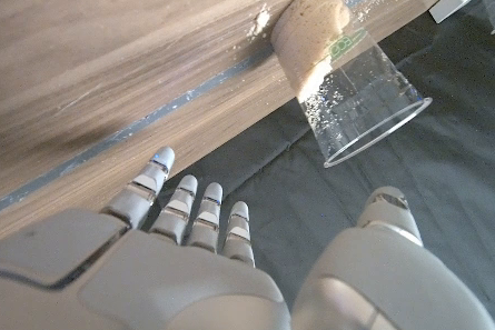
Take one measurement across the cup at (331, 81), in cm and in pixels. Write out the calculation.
Physical size ≈ 12.8 cm
Edges: (277, 21), (383, 138)
Size in the image = √((383 - 277)² + (138 - 21)²) = 158 px
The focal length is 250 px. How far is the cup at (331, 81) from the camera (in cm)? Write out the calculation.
Distance from the camera = focal length · physical size / size in the image = 250 · 12.8 / 158 = 20.3 cm
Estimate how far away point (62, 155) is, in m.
0.18
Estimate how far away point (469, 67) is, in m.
0.71
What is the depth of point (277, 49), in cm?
23.0
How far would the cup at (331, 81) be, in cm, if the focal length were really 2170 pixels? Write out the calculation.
Distance from the camera = focal length · physical size / size in the image = 2170 · 12.8 / 158 = 175.8 cm
